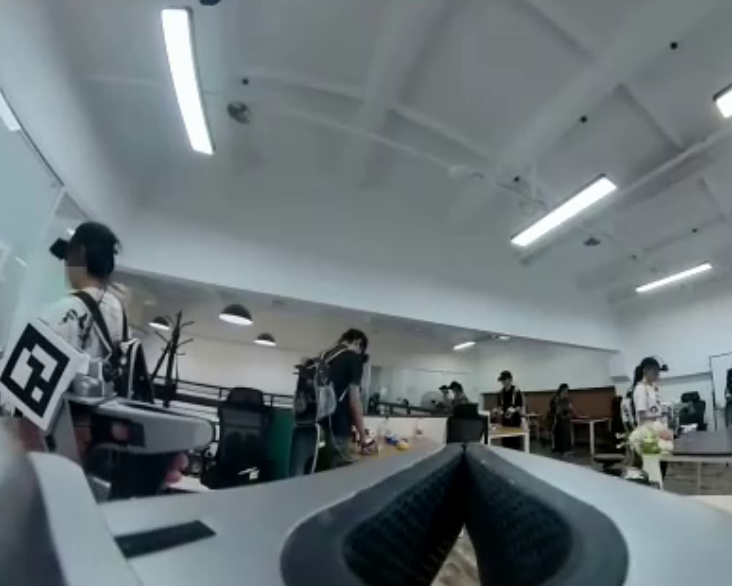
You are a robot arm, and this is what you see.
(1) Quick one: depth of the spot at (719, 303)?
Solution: approximately 91.6 inches
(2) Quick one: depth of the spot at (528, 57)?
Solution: approximately 70.2 inches
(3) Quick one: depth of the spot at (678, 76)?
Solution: approximately 44.3 inches
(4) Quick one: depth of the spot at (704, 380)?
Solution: approximately 93.9 inches
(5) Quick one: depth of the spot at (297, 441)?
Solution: approximately 77.2 inches
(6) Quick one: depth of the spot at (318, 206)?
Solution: approximately 148.5 inches
